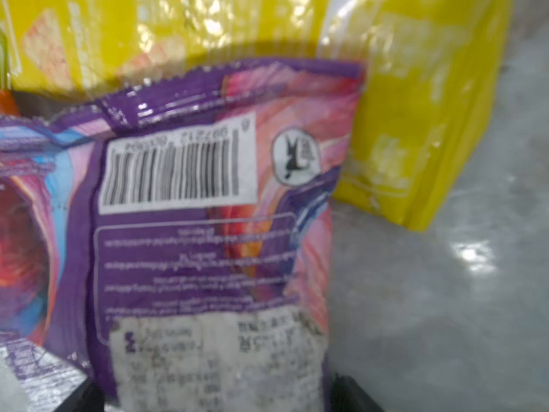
1. Which is nearer in depth, the spot at pixel (474, 370) or the spot at pixel (11, 252)?
The spot at pixel (11, 252).
